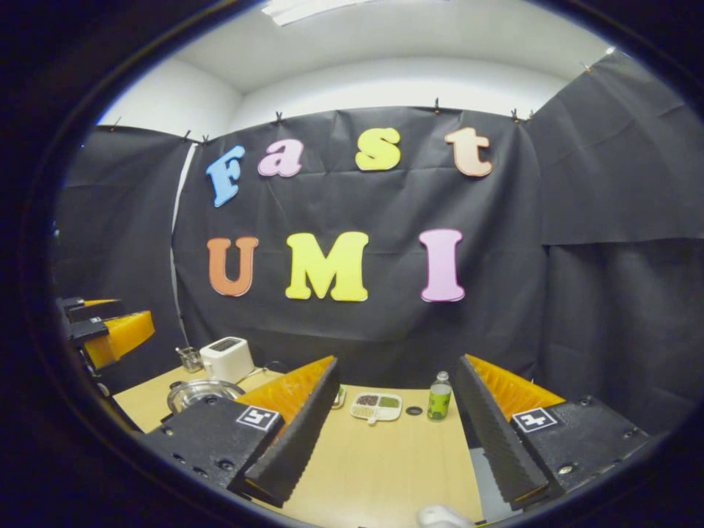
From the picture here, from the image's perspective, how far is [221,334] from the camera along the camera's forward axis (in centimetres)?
105.9

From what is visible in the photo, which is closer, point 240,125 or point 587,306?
point 587,306

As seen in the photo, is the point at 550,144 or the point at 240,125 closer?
the point at 550,144

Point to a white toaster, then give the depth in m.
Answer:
[227,358], 0.772 m

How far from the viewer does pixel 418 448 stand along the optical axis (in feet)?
1.400

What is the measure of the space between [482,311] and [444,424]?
535 millimetres

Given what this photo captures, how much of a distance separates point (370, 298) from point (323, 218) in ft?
1.446

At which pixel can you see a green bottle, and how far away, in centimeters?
(439, 396), 51.2 centimeters

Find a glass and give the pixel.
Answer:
(189, 358)

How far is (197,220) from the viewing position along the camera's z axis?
1142 mm

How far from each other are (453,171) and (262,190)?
0.911m

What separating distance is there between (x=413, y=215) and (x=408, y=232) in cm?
8.1

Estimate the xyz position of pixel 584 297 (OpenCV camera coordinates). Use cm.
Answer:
(79.1, 13.0, 51.1)

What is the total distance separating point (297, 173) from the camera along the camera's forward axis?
41.76 inches

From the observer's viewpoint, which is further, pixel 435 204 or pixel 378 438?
pixel 435 204

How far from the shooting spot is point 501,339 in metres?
0.786

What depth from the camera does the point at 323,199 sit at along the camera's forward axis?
103.4 cm

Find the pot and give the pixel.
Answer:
(199, 393)

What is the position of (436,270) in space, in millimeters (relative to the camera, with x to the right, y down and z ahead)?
(332, 28, 887)

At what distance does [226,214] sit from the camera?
3.627 feet

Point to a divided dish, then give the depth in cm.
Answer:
(376, 405), 64.7 cm

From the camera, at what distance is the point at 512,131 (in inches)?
32.23
